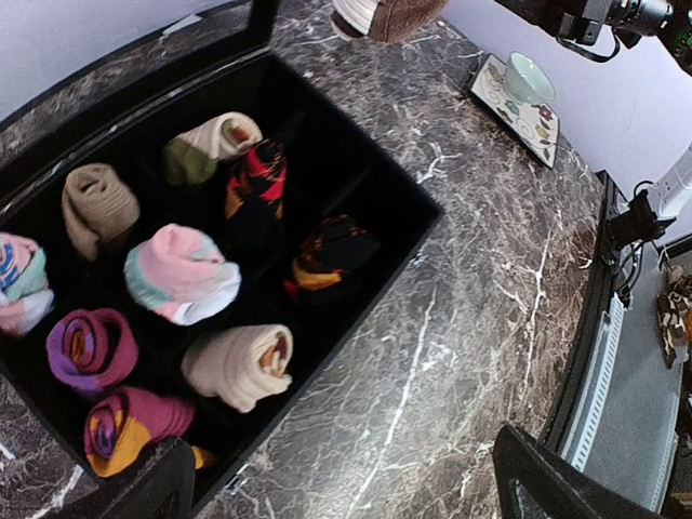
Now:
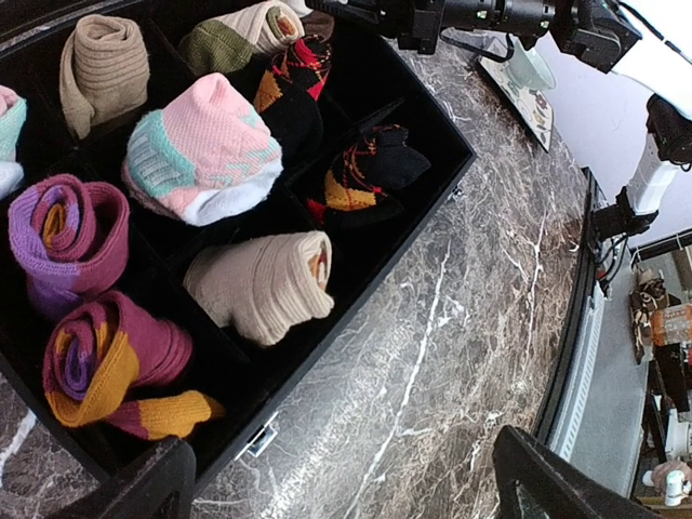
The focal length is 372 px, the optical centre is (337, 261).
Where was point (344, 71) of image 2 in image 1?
[314, 147]
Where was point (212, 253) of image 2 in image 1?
[201, 342]
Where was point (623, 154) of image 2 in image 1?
[638, 152]
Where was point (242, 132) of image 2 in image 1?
[194, 270]
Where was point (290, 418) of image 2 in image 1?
[281, 459]
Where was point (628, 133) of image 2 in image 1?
[641, 130]
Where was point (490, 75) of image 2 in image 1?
[483, 100]
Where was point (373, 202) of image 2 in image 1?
[338, 279]
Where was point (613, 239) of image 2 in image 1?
[633, 245]
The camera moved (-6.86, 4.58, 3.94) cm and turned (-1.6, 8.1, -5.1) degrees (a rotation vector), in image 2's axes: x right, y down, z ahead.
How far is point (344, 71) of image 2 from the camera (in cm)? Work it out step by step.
Match in image 1: (314, 147)
Lens distortion: too large to triangulate
Depth ≈ 31.0 cm
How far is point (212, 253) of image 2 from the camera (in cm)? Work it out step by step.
Match in image 1: (201, 342)
Lens distortion: too large to triangulate
Depth ≈ 19.8 cm
